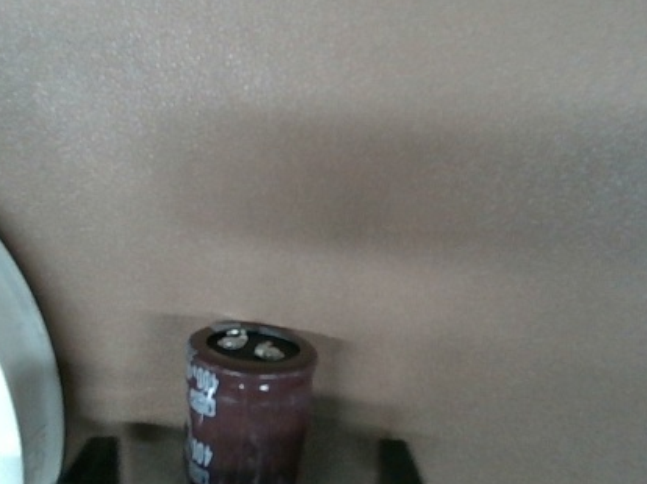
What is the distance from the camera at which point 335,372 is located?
0.150m

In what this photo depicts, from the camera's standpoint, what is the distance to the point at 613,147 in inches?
5.46

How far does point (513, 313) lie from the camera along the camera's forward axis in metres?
0.146

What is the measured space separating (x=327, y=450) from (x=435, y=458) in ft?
0.089

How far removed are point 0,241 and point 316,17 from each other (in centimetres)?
9.3

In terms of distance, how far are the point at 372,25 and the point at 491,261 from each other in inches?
2.37

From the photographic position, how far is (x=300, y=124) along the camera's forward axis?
0.457 feet

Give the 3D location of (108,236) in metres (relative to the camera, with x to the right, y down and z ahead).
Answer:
(-0.053, -0.001, 0.145)

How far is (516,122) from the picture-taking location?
5.44 inches

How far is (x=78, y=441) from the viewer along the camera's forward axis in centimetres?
15.6

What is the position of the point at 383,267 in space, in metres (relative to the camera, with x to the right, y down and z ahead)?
(0.014, 0.006, 0.145)

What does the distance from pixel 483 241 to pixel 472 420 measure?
4.5 cm

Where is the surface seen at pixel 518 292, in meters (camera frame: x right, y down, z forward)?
(0.046, 0.012, 0.145)

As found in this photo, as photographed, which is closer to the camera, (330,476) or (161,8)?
(161,8)

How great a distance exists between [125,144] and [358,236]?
0.059 m

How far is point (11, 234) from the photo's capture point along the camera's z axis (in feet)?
0.477

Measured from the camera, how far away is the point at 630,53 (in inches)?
5.32

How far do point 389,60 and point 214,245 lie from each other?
0.059 m

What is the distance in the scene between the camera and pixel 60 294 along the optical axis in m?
0.148
